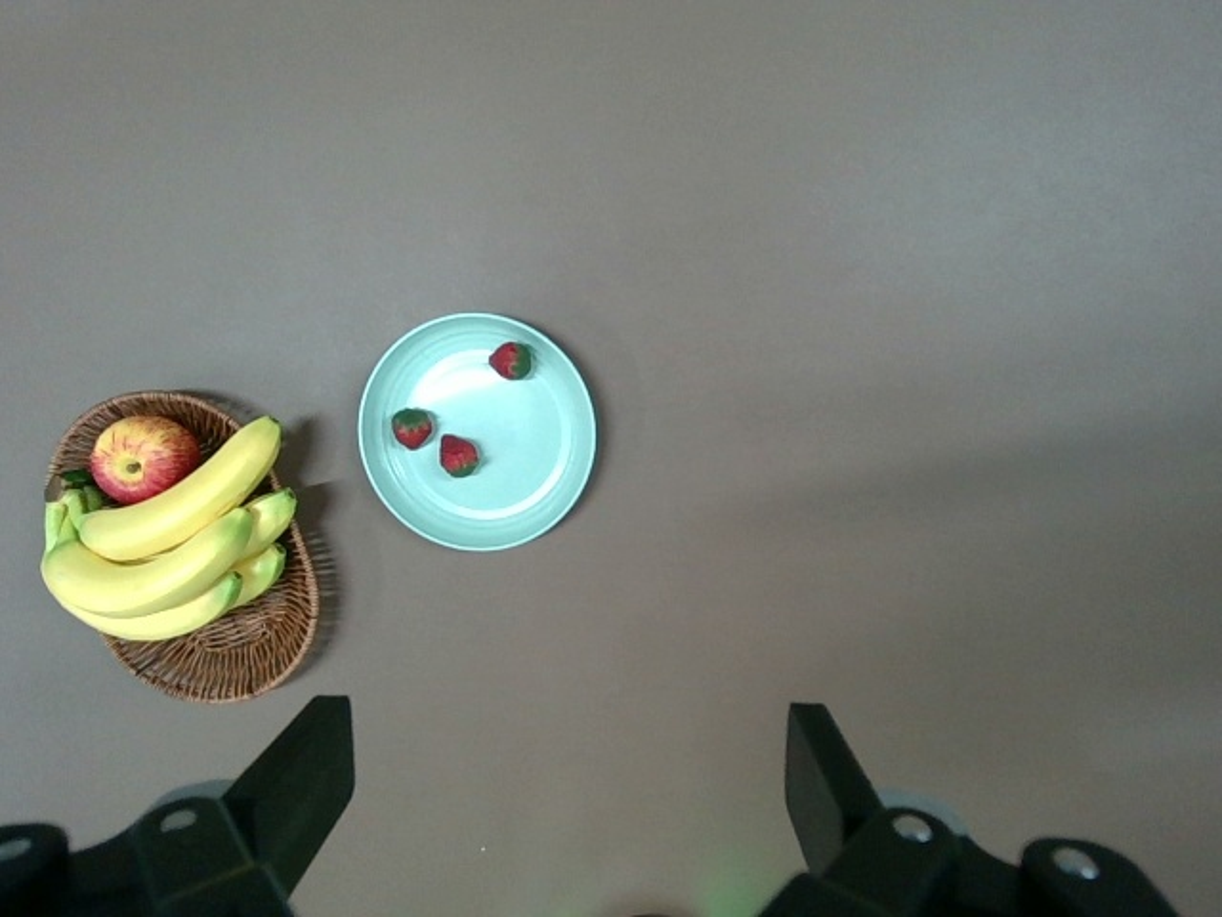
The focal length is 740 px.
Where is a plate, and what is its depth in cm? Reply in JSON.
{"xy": [527, 425], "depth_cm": 63.2}
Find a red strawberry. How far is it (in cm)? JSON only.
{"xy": [510, 358], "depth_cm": 59.2}
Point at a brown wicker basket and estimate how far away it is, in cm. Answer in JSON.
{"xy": [252, 648], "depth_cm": 66.7}
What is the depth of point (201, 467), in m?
0.579
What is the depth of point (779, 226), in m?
0.607
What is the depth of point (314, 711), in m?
0.142
